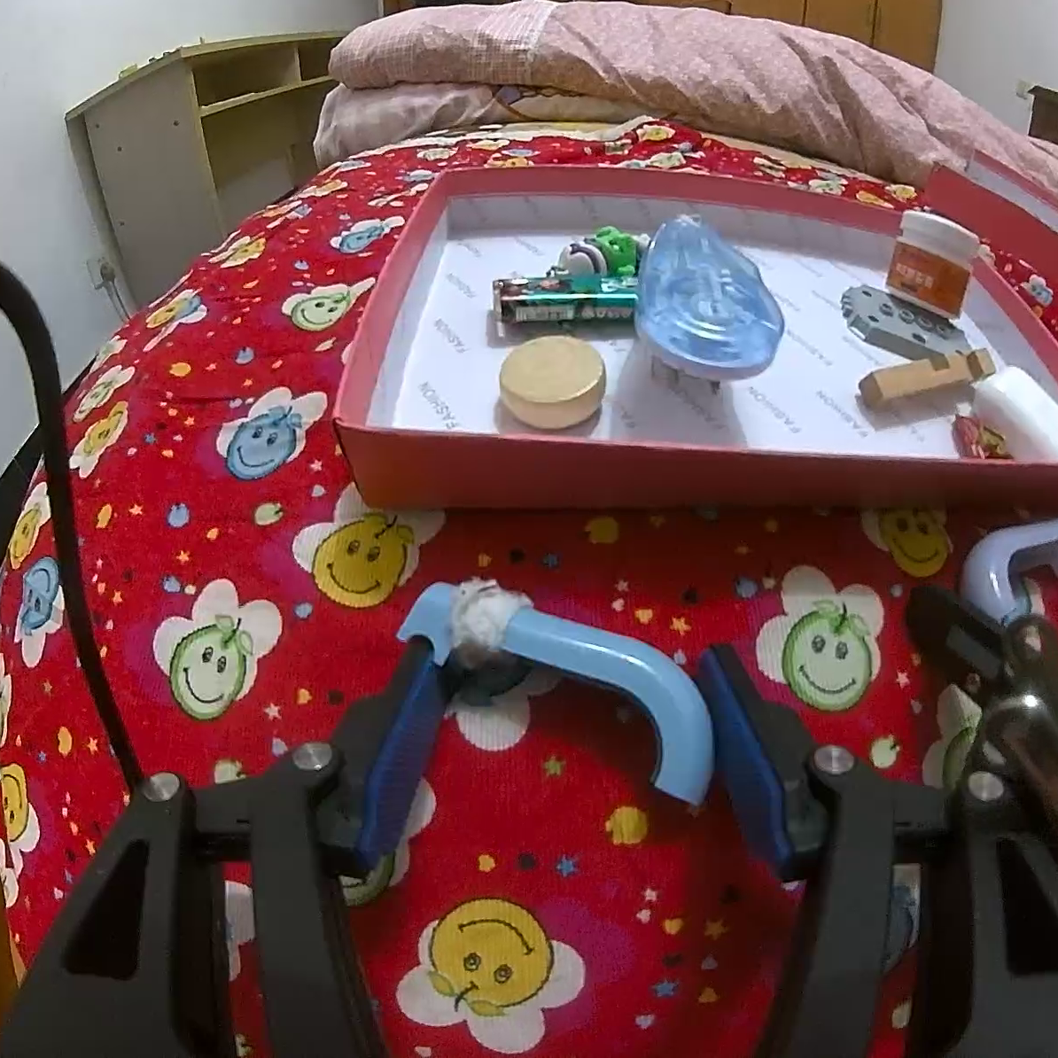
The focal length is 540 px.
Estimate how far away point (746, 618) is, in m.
0.128
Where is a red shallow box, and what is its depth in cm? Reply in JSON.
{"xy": [680, 483], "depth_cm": 12.7}
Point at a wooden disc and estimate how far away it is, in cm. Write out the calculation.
Location: (552, 385)
Edges: (499, 384), (605, 384)
Size in pixels = 605 − 499 = 106 px
Physical size ≈ 3.0 cm
Distance = focal length × physical size / size in pixels = 540 × 3.0 / 106 = 15.3 cm
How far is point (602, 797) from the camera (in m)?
0.106
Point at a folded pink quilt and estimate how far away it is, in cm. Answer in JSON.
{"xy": [680, 75], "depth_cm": 52.7}
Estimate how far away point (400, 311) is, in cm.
16.7
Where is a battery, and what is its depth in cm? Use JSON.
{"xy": [565, 310], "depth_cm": 17.5}
